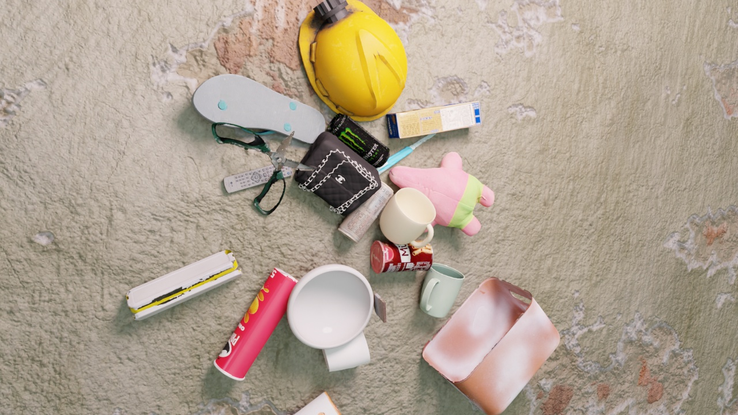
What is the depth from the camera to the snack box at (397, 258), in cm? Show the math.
Edge pixels: (370, 256), (432, 256)
Physical span parallel to the image plane ≈ 13.7 cm
Span in pixels = 432 - 370 = 62 px
Focal length ≈ 530 px
Depth = focal length * physical span / span in pixels = 530 * 13.7 / 62 = 117.1 cm
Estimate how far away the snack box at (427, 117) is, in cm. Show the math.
Edge pixels: (387, 127), (480, 112)
Physical span parallel to the image plane ≈ 20.2 cm
Span in pixels = sqrt((480 - 387)^2 + (127 - 112)^2) = 94 px
Depth = focal length * physical span / span in pixels = 530 * 20.2 / 94 = 113.9 cm
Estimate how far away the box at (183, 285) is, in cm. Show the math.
Edge pixels: (129, 307), (237, 261)
Physical span parallel to the image plane ≈ 22.2 cm
Span in pixels = sqrt((237 - 129)^2 + (307 - 261)^2) = 117 px
Depth = focal length * physical span / span in pixels = 530 * 22.2 / 117 = 100.6 cm
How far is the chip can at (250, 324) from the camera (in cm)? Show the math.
Edge pixels: (290, 274), (226, 375)
Physical span parallel to the image plane ≈ 24.0 cm
Span in pixels = sqrt((290 - 226)^2 + (375 - 274)^2) = 120 px
Depth = focal length * physical span / span in pixels = 530 * 24.0 / 120 = 106.0 cm
